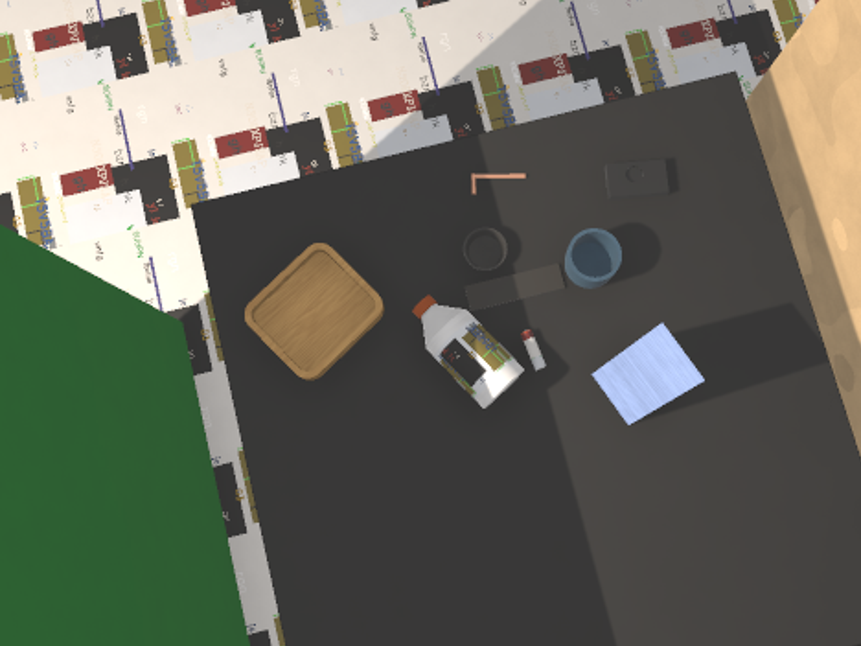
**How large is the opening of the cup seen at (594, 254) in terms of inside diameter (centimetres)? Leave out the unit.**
5.7

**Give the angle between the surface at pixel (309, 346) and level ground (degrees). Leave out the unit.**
0

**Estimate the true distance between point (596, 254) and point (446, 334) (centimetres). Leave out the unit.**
23.1

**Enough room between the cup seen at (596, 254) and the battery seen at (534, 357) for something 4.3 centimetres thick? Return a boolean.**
True

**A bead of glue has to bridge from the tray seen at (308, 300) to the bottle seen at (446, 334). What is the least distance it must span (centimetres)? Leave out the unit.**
4.0

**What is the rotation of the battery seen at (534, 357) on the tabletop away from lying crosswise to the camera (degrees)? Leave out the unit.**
69

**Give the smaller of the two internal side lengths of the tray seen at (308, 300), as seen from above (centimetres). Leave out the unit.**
10.9

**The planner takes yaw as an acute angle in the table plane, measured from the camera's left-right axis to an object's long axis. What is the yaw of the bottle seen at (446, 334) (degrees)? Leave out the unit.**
47

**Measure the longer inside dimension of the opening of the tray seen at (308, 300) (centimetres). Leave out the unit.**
12.4

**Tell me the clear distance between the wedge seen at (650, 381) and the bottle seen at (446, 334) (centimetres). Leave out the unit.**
9.1

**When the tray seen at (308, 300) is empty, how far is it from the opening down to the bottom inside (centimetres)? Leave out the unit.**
1.4

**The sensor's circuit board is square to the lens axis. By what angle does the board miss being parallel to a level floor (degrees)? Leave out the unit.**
10

